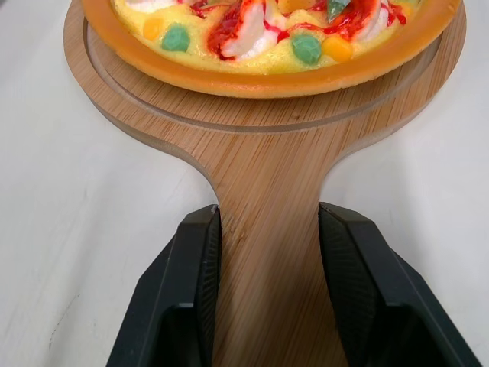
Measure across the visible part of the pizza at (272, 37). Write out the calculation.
Real span ≈ 9.5 cm
Edge pixels: (135, 37), (390, 37)
Apparent span = 390 − 135 = 255 px
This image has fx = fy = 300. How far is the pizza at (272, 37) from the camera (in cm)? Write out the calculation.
Depth = focal length × real span ÷ apparent span = 300 × 9.5 ÷ 255 = 11.2 cm
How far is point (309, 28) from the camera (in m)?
0.104
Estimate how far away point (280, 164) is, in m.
0.103
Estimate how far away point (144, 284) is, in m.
0.063
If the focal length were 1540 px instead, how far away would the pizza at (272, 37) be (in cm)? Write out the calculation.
Depth = focal length × real span ÷ apparent span = 1540 × 9.5 ÷ 255 = 57.4 cm
